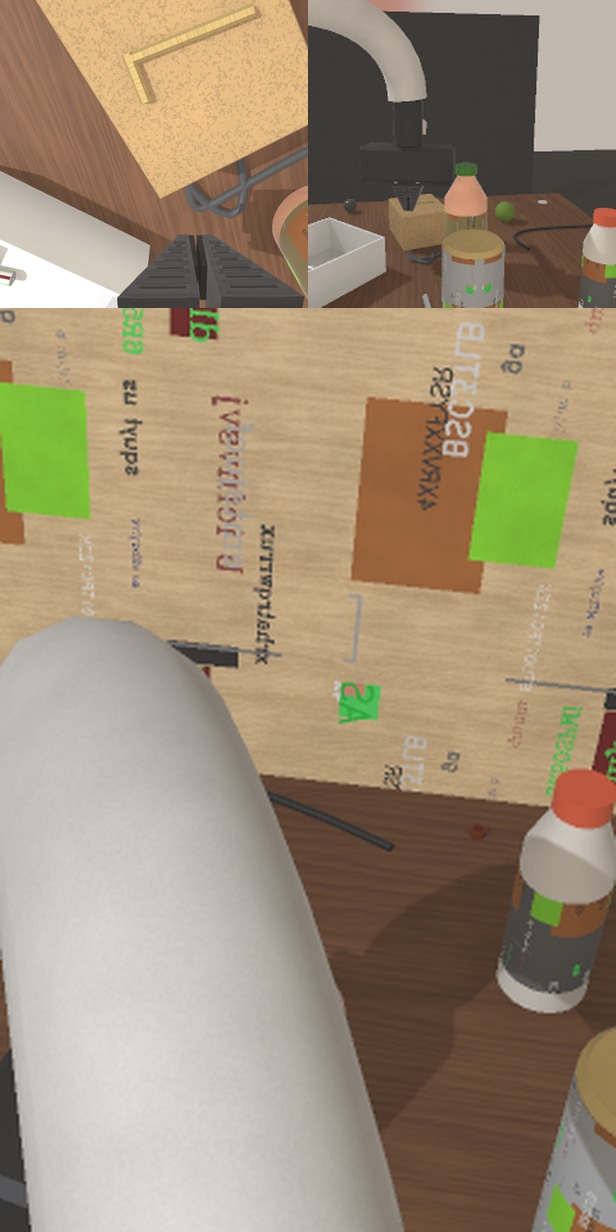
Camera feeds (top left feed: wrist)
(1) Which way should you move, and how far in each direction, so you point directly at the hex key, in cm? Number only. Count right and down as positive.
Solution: [-0.7, -8.3]
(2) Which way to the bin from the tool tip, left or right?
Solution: left
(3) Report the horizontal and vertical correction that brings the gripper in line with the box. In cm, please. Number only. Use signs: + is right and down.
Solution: [0.0, -6.8]
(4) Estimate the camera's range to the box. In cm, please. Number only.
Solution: 12.3
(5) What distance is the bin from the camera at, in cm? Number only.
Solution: 16.5
